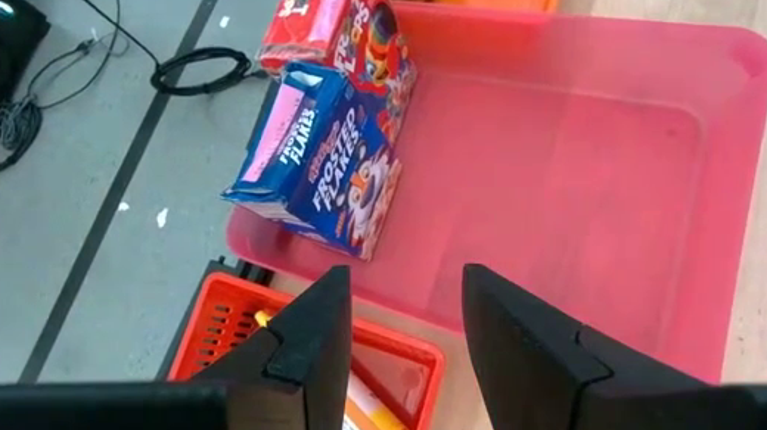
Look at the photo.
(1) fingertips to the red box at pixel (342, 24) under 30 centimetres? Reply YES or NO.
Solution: YES
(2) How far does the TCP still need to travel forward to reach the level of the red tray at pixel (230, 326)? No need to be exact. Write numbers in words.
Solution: Seventeen centimetres
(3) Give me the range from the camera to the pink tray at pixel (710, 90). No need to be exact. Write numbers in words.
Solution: Twenty-six centimetres
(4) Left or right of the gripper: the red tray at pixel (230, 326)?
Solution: Left
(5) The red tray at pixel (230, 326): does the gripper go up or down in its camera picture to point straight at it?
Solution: Down
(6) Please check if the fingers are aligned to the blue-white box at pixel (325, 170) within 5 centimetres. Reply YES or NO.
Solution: YES
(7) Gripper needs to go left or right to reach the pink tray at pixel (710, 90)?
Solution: Right
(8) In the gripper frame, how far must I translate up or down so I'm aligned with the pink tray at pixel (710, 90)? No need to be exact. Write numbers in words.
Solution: Two centimetres up
